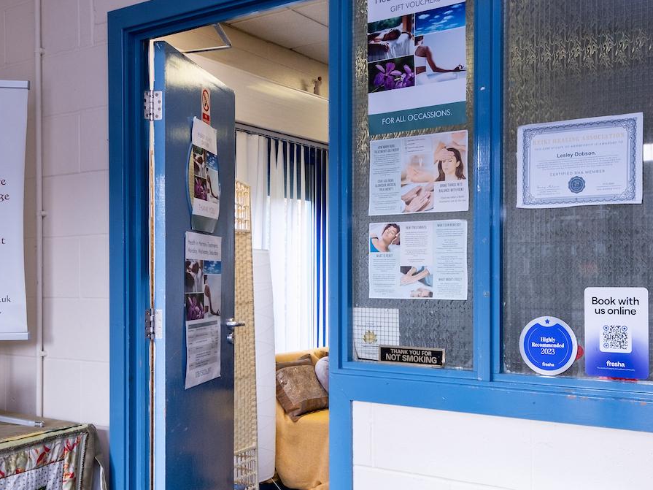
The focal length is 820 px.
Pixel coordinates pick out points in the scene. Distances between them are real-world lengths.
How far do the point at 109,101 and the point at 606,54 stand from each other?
5.62 ft

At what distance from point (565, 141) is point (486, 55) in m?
0.31

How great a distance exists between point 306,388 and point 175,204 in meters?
2.00

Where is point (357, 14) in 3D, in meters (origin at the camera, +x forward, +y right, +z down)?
(2.33, 0.09, -0.65)

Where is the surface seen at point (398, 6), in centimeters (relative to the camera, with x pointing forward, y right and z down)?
(225, 20, -65)

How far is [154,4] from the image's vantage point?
108 inches

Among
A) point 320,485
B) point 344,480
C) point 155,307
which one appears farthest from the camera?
point 320,485

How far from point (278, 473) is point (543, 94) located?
3.24 metres

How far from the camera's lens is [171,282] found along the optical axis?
296 cm

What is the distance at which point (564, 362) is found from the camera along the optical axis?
1.96 metres

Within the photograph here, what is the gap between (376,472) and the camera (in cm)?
224

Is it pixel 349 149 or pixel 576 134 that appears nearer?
pixel 576 134

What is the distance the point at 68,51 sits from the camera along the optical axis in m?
3.02

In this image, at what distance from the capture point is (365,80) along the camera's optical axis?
231 centimetres

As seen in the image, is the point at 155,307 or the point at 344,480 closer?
the point at 344,480

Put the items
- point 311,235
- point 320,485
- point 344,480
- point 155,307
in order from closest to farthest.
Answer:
point 344,480
point 155,307
point 320,485
point 311,235

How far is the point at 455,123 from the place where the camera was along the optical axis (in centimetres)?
214

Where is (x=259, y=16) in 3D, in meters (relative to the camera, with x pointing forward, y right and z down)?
(4.46, -0.37, -1.24)

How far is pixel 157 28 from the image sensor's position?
281 centimetres

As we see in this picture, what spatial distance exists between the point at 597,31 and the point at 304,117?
342 cm

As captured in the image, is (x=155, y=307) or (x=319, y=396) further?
(x=319, y=396)

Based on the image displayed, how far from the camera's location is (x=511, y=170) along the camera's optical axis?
2056mm

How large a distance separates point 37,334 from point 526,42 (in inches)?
81.6
